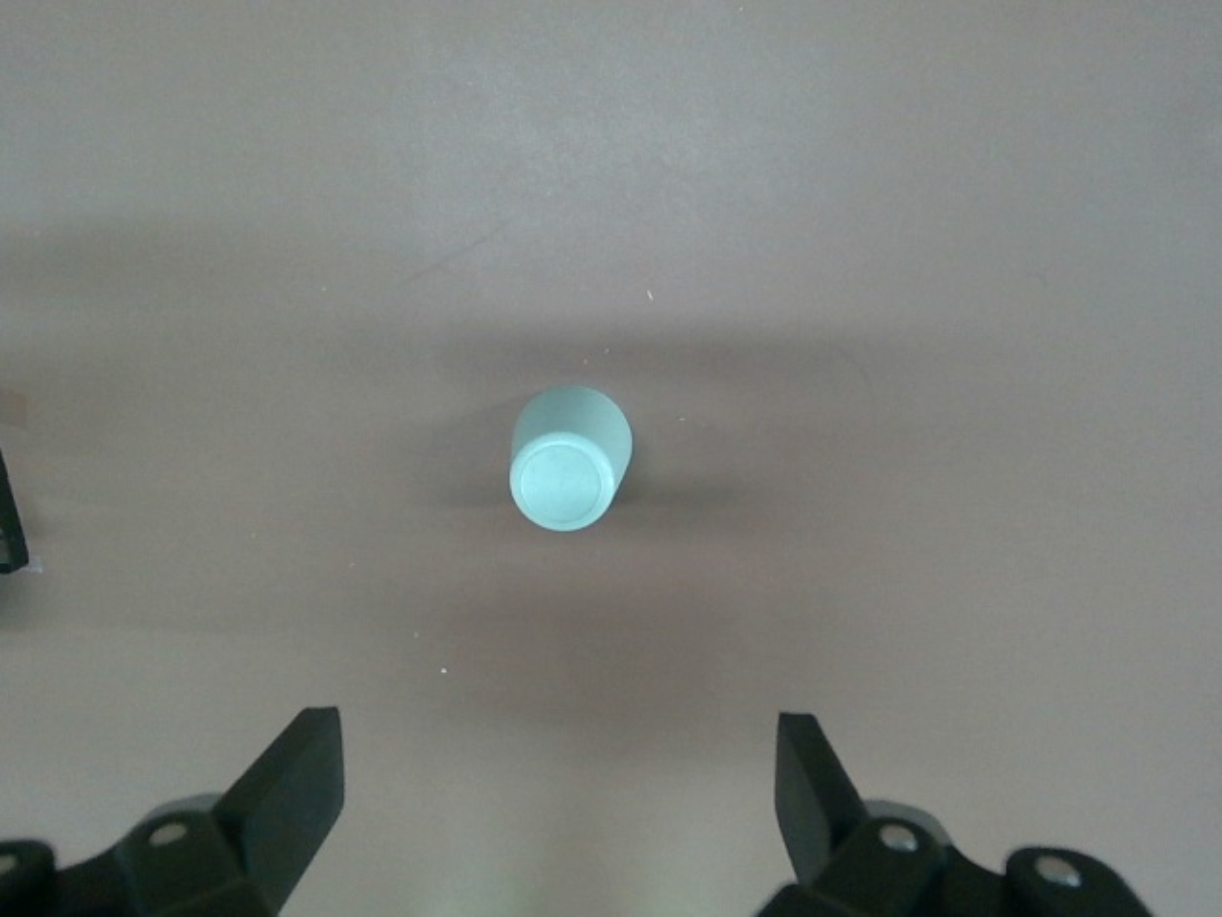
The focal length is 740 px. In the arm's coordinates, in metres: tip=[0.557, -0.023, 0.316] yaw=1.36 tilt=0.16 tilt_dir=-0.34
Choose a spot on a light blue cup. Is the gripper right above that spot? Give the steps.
Light blue cup: pixel (569, 434)
Going straight down, the gripper lands at: (598, 454)
Error right in the image: about -0.015 m
Error up in the image: about 0.010 m
Image right, in the arm's axes = (cos(yaw), sin(yaw)) = (cos(1.36), sin(1.36)) = (0.209, 0.978)
Image up, in the arm's axes = (-sin(yaw), cos(yaw)) = (-0.978, 0.209)
Move = error right * image right + error up * image up = -0.015 * (0.209, 0.978) + 0.010 * (-0.978, 0.209) = (-0.013, -0.013) m
Target = tip + move = (0.557, -0.023) + (-0.013, -0.013) = (0.544, -0.036) m
Distance to move = sqrt((-0.013)^2 + (-0.013)^2) = 0.018 m
Lined up (within 0.02 m)? 0.018 < 0.02, so yes
